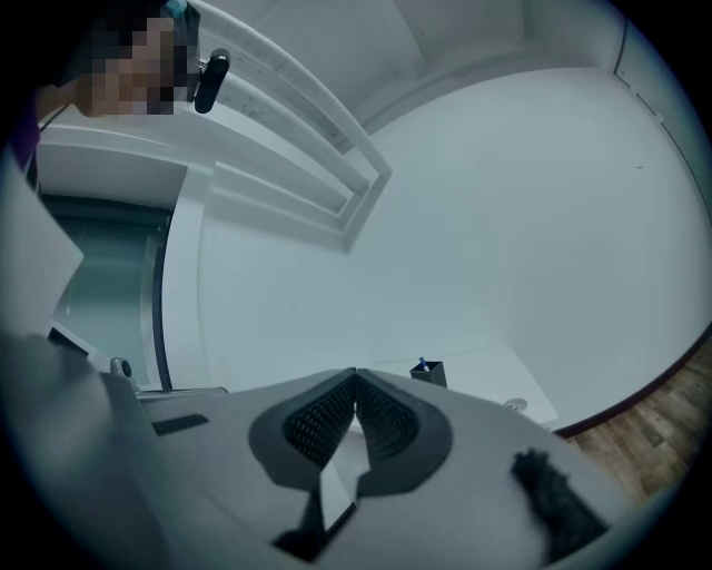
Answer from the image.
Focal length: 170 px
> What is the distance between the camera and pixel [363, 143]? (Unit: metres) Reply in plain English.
I'd say 0.839 meters.
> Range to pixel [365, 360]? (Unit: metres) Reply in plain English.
The depth is 1.044 meters.
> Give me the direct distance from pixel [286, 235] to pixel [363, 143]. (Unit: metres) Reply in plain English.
About 0.723 meters apart.
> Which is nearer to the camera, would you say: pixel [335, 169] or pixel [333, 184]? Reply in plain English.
Going with pixel [335, 169].
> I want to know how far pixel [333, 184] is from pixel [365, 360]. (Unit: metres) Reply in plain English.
My estimate is 1.338 meters.
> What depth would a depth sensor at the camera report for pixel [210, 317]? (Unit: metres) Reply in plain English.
0.467 meters.
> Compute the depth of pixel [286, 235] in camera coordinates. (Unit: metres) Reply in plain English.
Around 0.861 meters.
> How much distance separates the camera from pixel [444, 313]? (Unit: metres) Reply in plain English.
The camera is 0.881 meters from pixel [444, 313].
